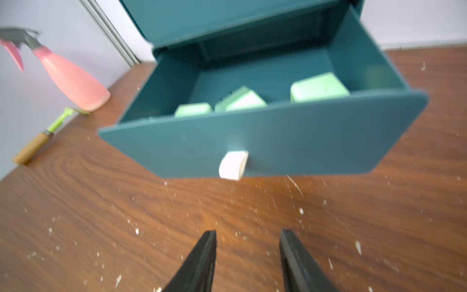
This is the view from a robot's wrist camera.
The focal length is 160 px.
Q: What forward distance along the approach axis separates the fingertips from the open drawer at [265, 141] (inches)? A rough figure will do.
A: 1
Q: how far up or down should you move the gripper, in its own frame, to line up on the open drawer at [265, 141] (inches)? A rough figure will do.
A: 2 up
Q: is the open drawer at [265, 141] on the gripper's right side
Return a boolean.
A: True
